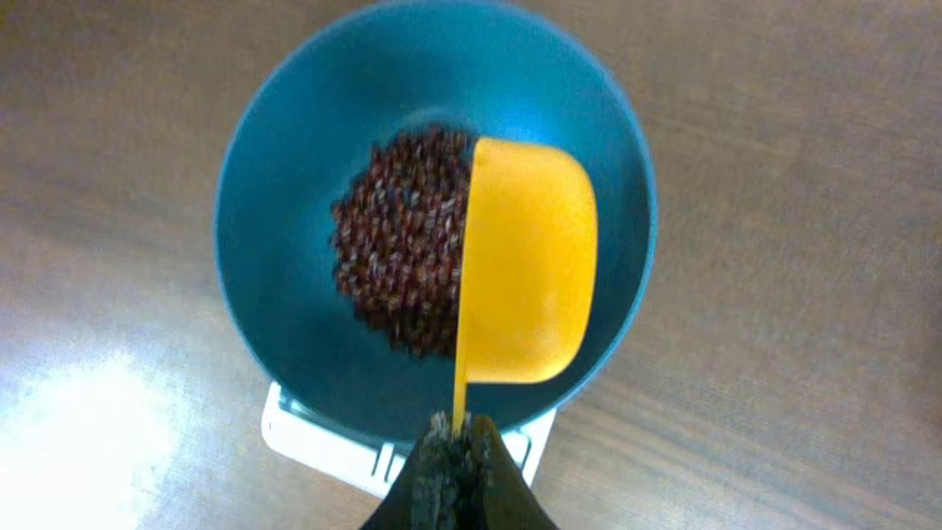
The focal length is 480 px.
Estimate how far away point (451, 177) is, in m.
0.236
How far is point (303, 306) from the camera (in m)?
0.218
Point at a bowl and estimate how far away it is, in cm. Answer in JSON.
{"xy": [280, 221], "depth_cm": 21.9}
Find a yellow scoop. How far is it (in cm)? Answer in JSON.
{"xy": [526, 265], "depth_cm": 9.8}
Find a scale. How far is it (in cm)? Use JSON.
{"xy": [318, 440], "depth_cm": 26.6}
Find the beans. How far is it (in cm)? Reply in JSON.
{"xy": [392, 258], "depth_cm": 23.6}
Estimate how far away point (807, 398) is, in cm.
24.2
